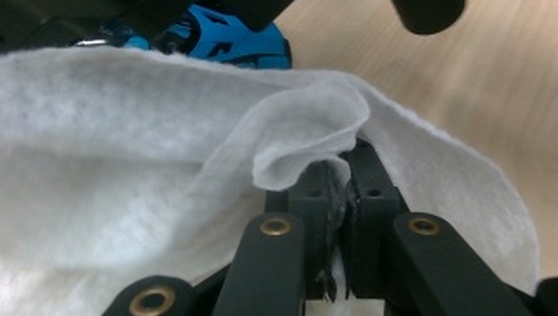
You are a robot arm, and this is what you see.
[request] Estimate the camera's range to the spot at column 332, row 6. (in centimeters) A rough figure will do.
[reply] 17
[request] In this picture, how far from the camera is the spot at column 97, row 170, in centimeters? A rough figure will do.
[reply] 9
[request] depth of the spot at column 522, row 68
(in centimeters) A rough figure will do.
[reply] 16
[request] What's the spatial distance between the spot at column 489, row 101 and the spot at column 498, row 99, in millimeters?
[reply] 5
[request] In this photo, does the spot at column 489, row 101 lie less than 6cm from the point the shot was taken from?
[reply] no
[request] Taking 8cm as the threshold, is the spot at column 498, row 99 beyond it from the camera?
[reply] yes
